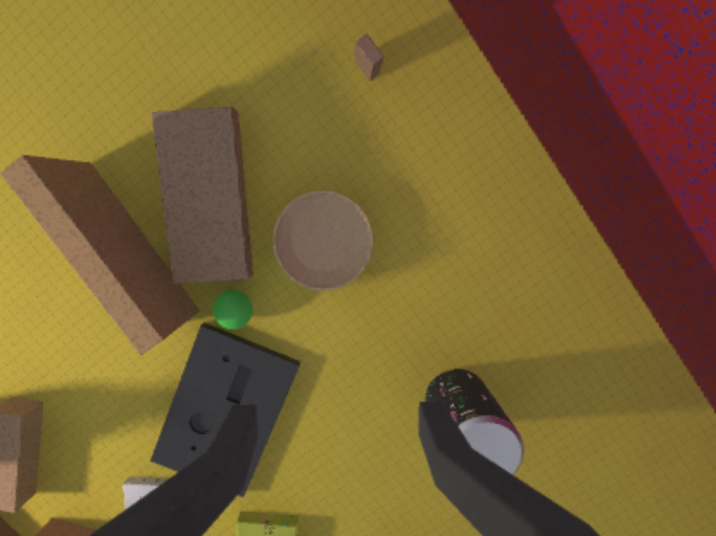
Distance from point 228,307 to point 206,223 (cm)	8 cm
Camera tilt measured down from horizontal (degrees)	81°
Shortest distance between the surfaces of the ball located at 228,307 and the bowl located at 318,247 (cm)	5 cm
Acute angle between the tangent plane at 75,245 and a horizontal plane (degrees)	0°
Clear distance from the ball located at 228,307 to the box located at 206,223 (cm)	1 cm
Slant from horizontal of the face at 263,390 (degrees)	0°
